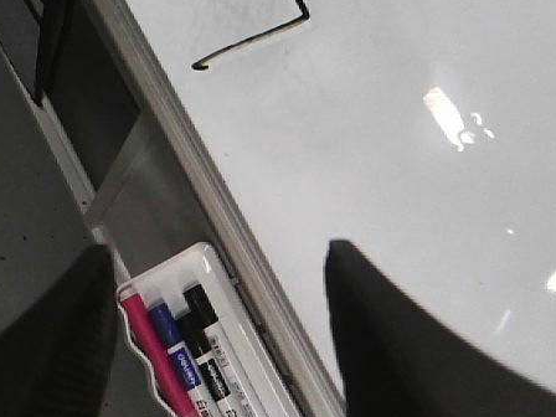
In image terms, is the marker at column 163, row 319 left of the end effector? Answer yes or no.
Yes
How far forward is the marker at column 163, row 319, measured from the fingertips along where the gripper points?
273 mm
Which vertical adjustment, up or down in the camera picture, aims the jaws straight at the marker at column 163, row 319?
Down
